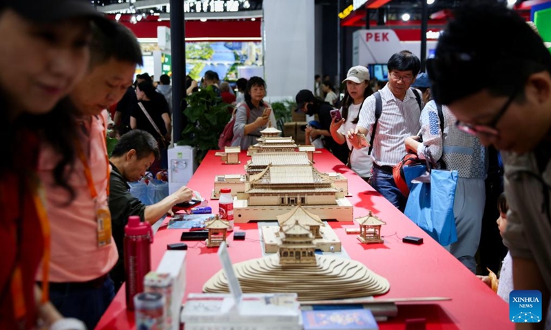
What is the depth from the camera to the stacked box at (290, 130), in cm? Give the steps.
Opposite edges: (293, 121), (293, 138)
Physical span across the line of sight: about 26.6 cm
Span in pixels = 138 - 121 = 17 px
Focal length: about 540 px
Depth = focal length * physical span / span in pixels = 540 * 26.6 / 17 = 844.9 cm
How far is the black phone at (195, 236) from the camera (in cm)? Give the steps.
Opposite edges: (180, 236), (208, 235)
Physical span across the line of sight: about 12.6 cm
Span in pixels = sqrt((208 - 180)^2 + (236 - 235)^2) = 28 px
Depth = focal length * physical span / span in pixels = 540 * 12.6 / 28 = 243.0 cm
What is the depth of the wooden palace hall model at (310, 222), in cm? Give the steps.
Opposite edges: (261, 244), (341, 242)
Physical span across the line of sight: about 35.2 cm
Span in pixels = sqrt((341 - 261)^2 + (244 - 242)^2) = 80 px
Depth = focal length * physical span / span in pixels = 540 * 35.2 / 80 = 237.6 cm
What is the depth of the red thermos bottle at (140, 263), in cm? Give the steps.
Opposite edges: (133, 216), (133, 310)
Physical span across the line of sight: about 28.4 cm
Span in pixels = 310 - 216 = 94 px
Depth = focal length * physical span / span in pixels = 540 * 28.4 / 94 = 163.1 cm
